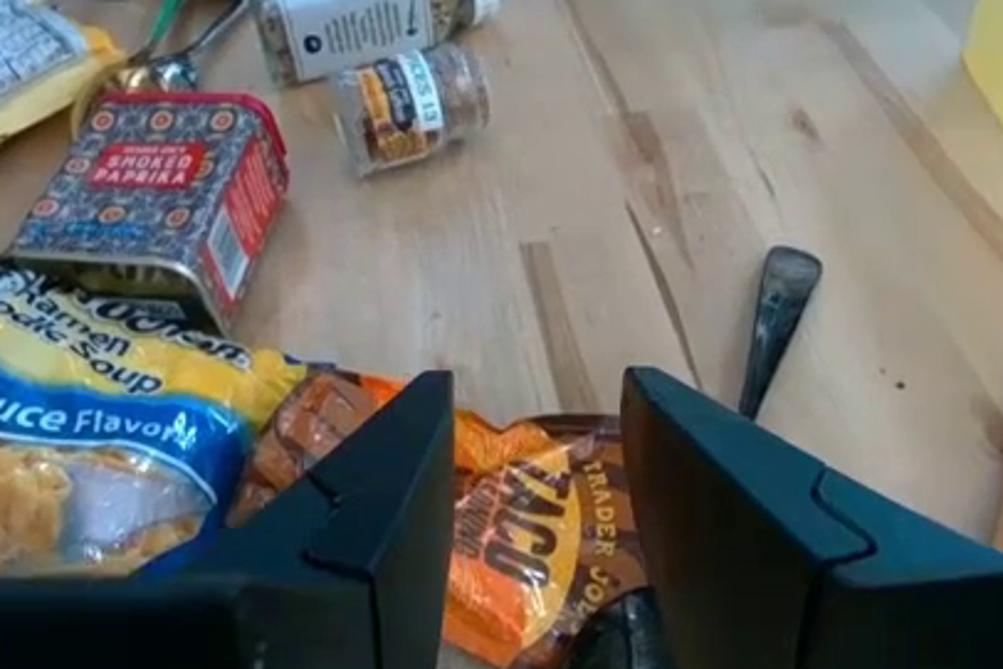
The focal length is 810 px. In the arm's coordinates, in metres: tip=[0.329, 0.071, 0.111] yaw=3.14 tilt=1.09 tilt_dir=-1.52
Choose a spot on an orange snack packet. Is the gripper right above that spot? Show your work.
Orange snack packet: pixel (520, 541)
Going straight down, the gripper lands at: (569, 662)
Gap right in the image ≈ -0.011 m
Gap up in the image ≈ 0.030 m
Image right, in the arm's axes = (cos(yaw), sin(yaw)) = (cos(3.14), sin(3.14)) = (-1.000, 0.002)
Image up, in the arm's axes = (-sin(yaw), cos(yaw)) = (-0.002, -1.000)
Move = gap right × image right + gap up × image up = -0.011 × (-1.000, 0.002) + 0.030 × (-0.002, -1.000) = (0.011, -0.030) m
Target = tip + move = (0.329, 0.071) + (0.011, -0.030) = (0.340, 0.041) m
Length of the move = √(0.011² + (-0.030)²) = 0.032 m
Lined up (within 0.02 m)? 0.032 ≥ 0.02, so no
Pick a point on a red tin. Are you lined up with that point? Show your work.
Red tin: pixel (146, 183)
Going straight down, the gripper lands at: (569, 662)
Gap right in the image ≈ -0.125 m
Gap up in the image ≈ 0.137 m
Image right, in the arm's axes = (cos(yaw), sin(yaw)) = (cos(3.14), sin(3.14)) = (-1.000, 0.002)
Image up, in the arm's axes = (-sin(yaw), cos(yaw)) = (-0.002, -1.000)
Move = gap right × image right + gap up × image up = -0.125 × (-1.000, 0.002) + 0.137 × (-0.002, -1.000) = (0.125, -0.137) m
Target = tip + move = (0.329, 0.071) + (0.125, -0.137) = (0.454, -0.066) m
Length of the move = √(0.125² + (-0.137)²) = 0.185 m
Lined up (within 0.02 m)? 0.185 ≥ 0.02, so no
